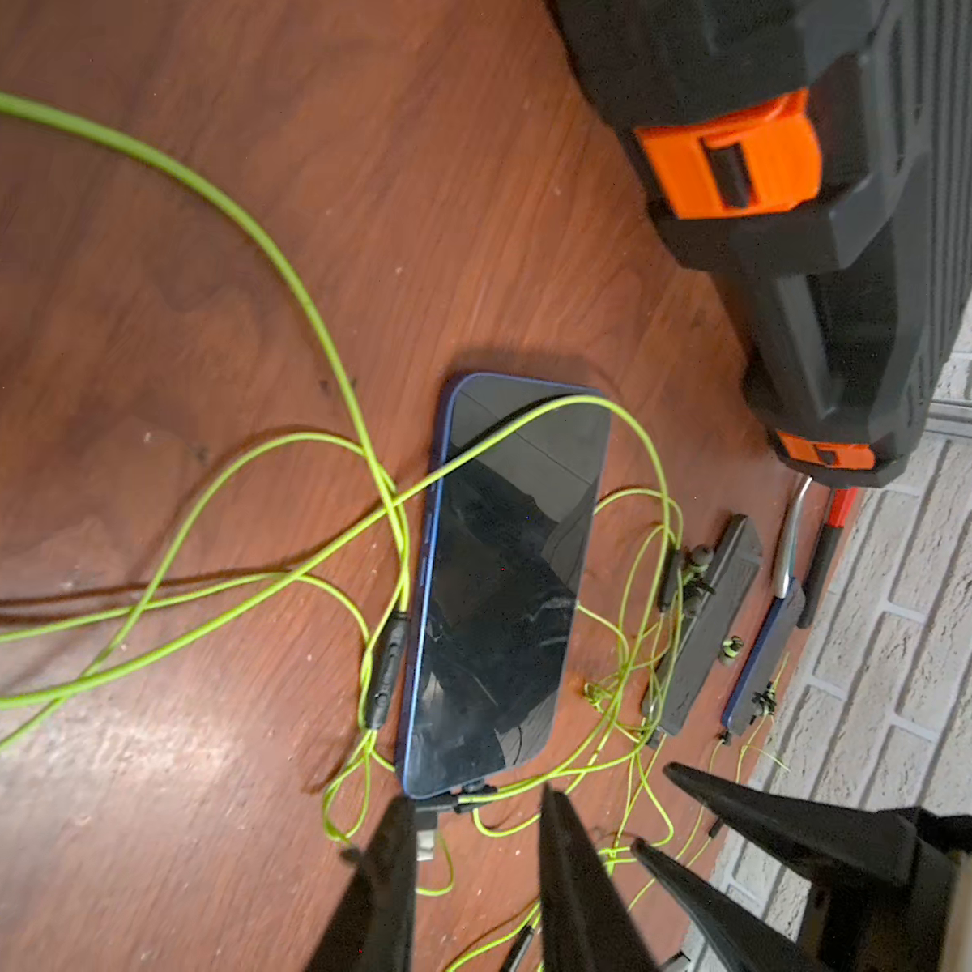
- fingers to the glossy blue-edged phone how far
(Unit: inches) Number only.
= 4.3
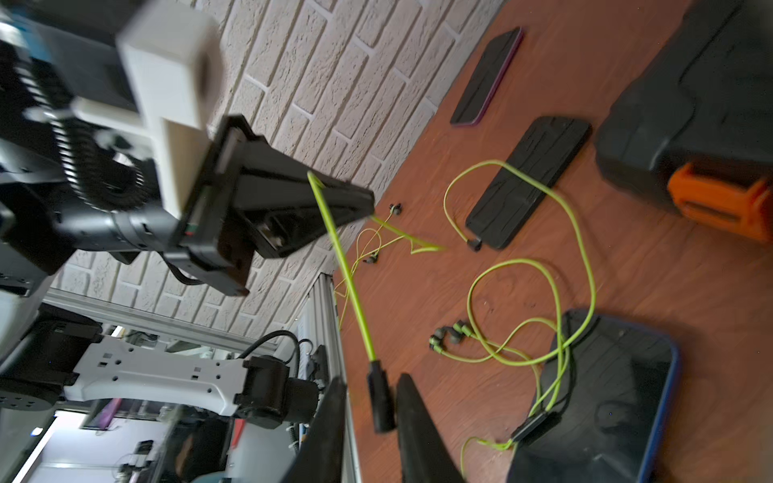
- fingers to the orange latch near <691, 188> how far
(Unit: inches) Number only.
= 7.5
